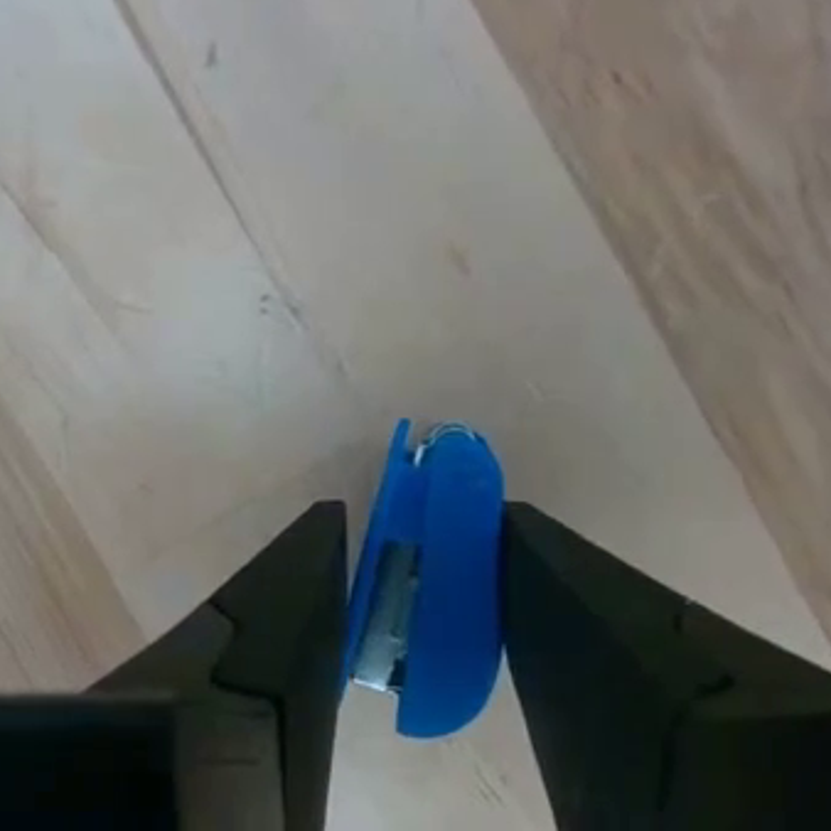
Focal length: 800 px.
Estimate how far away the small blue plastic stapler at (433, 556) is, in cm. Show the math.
Actual span: about 3.9 cm
Endpoints: (414, 737), (447, 424)
Span in the image = sqrt((447 - 414)^2 + (737 - 424)^2) = 315 px
Depth = focal length * actual span / span in the image = 800 * 3.9 / 315 = 9.9 cm
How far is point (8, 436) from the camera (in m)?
0.118
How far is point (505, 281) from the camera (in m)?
0.114
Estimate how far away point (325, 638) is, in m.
0.077
